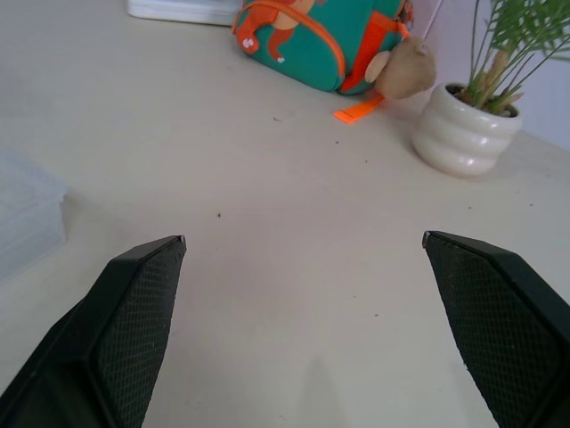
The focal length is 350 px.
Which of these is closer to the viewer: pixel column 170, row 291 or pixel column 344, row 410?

pixel column 170, row 291

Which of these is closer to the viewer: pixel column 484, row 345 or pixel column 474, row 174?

pixel column 484, row 345

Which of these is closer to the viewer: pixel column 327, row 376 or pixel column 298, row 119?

pixel column 327, row 376

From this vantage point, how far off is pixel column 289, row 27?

47.1 centimeters

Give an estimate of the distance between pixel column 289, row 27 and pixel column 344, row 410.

45.7 centimeters

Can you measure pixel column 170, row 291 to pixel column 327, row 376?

13.5 centimeters

